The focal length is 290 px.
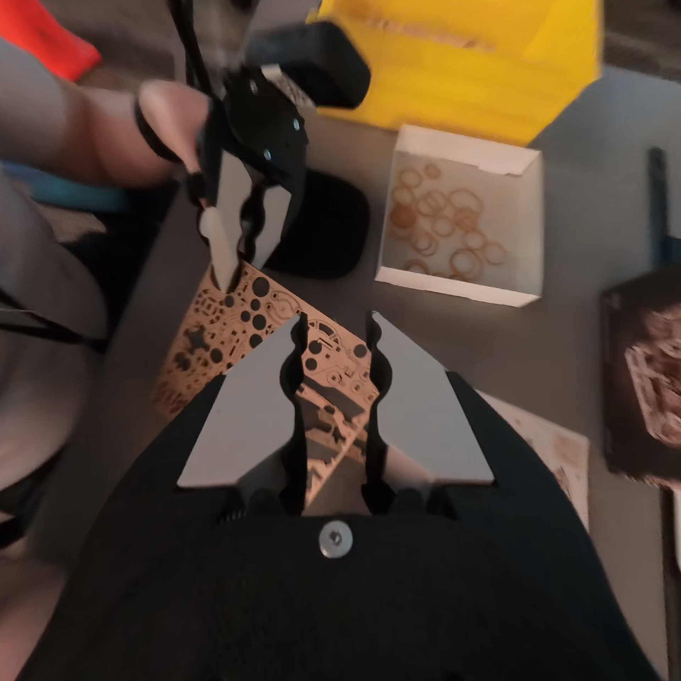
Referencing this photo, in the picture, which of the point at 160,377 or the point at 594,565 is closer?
the point at 594,565

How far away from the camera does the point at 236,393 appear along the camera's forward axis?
8.7 cm

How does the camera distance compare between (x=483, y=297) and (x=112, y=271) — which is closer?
(x=483, y=297)

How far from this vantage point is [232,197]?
217 mm

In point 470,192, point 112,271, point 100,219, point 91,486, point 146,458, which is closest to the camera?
point 146,458

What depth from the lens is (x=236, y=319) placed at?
0.785 ft

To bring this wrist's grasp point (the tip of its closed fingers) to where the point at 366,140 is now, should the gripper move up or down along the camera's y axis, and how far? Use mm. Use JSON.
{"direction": "up", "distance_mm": 245}

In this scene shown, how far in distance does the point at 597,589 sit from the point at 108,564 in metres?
0.084

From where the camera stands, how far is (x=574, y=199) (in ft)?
1.206

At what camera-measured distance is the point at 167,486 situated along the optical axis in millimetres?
62

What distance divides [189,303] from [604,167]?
1.823ft

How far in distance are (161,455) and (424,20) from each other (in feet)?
1.947

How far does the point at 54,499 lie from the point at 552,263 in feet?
1.867

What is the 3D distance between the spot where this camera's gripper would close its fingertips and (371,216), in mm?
236

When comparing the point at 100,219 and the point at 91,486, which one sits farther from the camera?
the point at 100,219

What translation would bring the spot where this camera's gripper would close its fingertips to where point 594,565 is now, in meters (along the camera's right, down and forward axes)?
(0.046, 0.053, -0.103)

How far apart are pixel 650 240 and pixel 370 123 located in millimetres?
384

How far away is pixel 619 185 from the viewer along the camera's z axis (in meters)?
0.377

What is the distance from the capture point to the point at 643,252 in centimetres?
35.6

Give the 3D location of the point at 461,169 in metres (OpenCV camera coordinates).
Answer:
(0.154, -0.218, 0.365)

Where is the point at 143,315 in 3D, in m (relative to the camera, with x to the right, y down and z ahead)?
(-0.205, -0.026, 0.298)

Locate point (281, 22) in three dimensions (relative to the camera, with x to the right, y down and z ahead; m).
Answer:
(-0.084, -0.450, 0.404)

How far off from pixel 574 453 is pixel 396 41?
44.1cm

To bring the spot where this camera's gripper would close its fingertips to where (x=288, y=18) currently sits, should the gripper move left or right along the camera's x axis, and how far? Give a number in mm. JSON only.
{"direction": "left", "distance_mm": 72}

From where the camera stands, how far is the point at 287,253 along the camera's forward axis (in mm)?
311

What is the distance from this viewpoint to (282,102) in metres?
0.228

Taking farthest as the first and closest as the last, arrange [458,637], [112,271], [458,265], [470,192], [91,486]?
[112,271] → [470,192] → [458,265] → [91,486] → [458,637]
